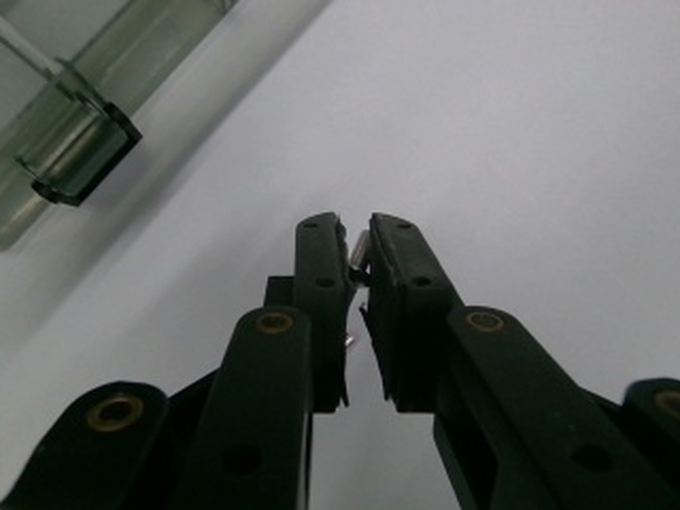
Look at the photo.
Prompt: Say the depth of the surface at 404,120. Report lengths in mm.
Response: 146 millimetres

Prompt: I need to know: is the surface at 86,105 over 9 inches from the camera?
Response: No

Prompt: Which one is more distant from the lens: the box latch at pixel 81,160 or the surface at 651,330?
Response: The surface at 651,330

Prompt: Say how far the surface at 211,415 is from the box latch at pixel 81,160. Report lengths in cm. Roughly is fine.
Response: 8 centimetres

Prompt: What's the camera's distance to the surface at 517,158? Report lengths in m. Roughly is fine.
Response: 0.15 metres

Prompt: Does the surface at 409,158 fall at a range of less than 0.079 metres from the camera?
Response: No

